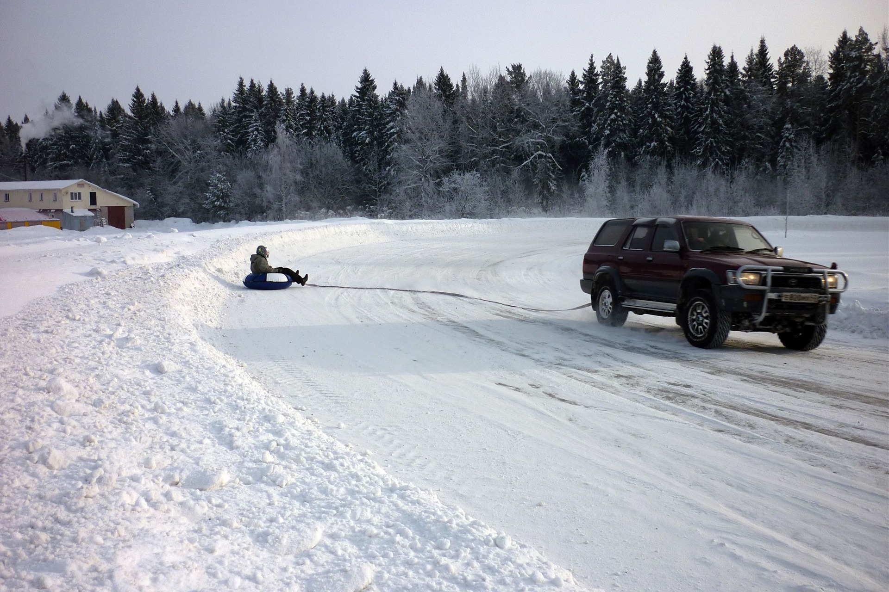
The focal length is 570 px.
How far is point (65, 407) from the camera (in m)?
4.883
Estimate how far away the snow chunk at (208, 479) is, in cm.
402.7
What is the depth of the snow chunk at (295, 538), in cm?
341.2
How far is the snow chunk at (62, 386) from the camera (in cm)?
529.7
